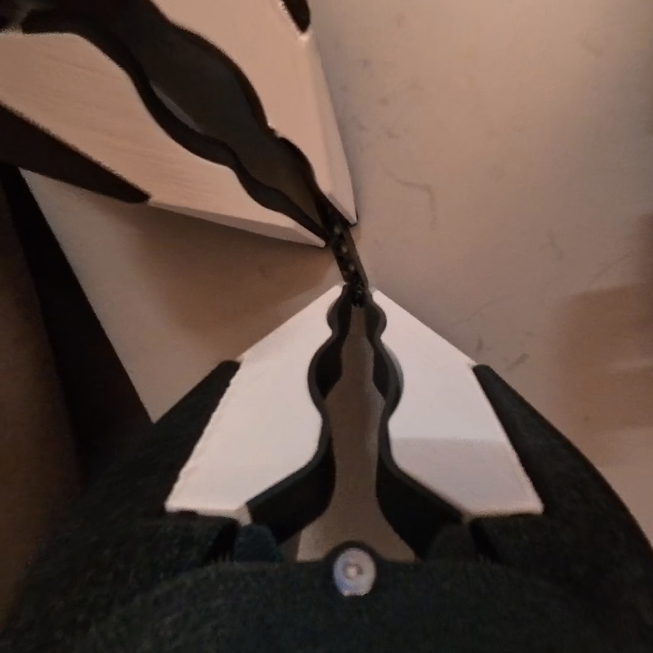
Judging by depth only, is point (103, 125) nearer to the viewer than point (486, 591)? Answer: Nope
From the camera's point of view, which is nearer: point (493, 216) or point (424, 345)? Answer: Point (424, 345)
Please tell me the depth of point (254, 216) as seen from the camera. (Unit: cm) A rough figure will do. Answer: 13 cm
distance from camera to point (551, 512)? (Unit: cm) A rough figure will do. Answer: 6 cm
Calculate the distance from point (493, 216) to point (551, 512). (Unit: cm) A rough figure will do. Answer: 11 cm
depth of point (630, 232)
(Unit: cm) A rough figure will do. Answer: 13 cm
